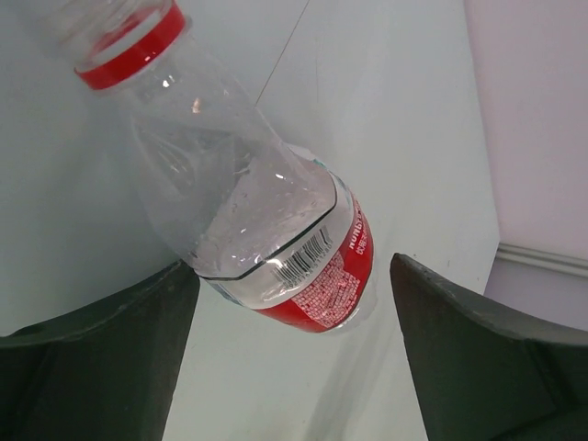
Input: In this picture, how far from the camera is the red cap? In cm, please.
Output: The red cap sits 8.8 centimeters from the camera.
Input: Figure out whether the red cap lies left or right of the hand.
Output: The red cap lies to the gripper's left.
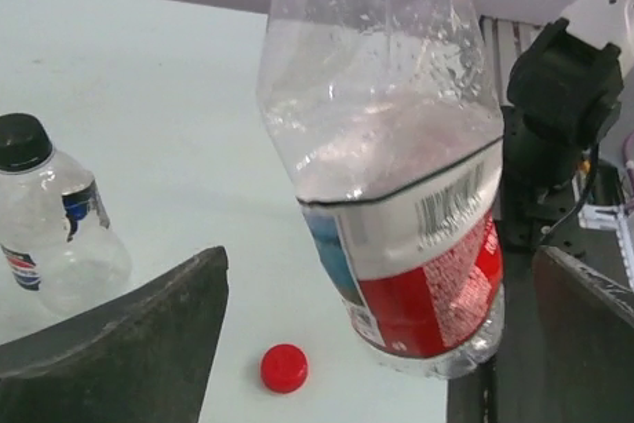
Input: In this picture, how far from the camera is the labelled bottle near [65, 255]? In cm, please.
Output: The labelled bottle near [65, 255] sits 32.6 centimeters from the camera.
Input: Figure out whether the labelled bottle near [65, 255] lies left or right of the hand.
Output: The labelled bottle near [65, 255] lies to the gripper's left.
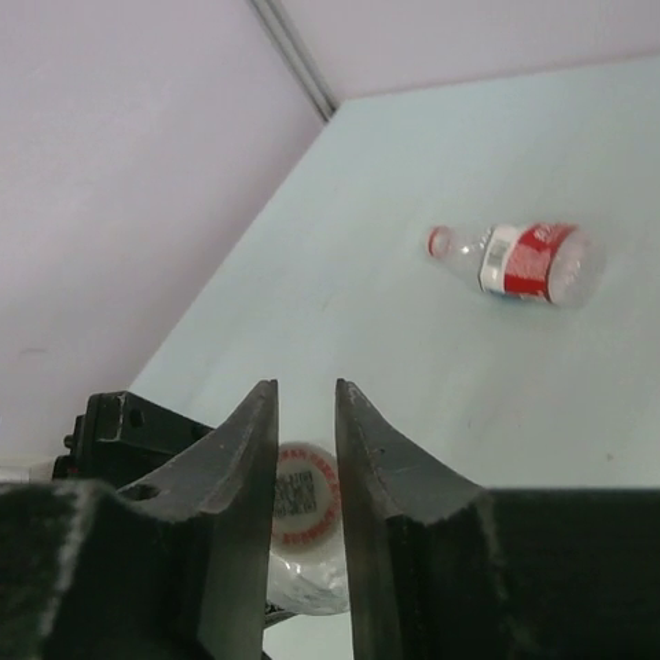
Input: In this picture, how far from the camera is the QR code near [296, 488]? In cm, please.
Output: The QR code near [296, 488] sits 13.9 centimeters from the camera.
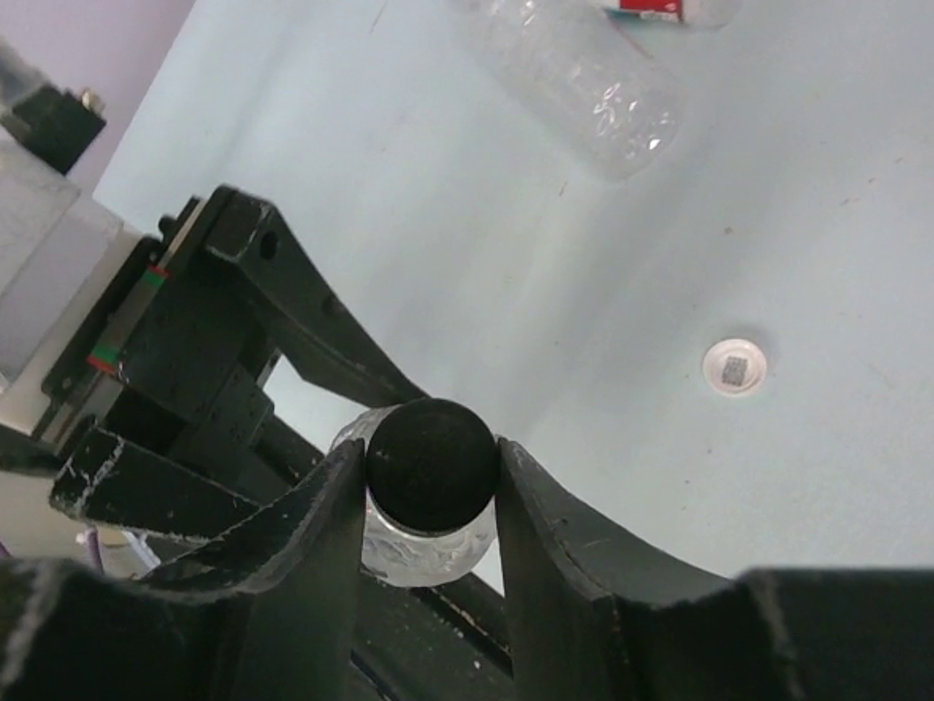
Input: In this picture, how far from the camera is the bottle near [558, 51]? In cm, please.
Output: The bottle near [558, 51] sits 41.6 centimeters from the camera.
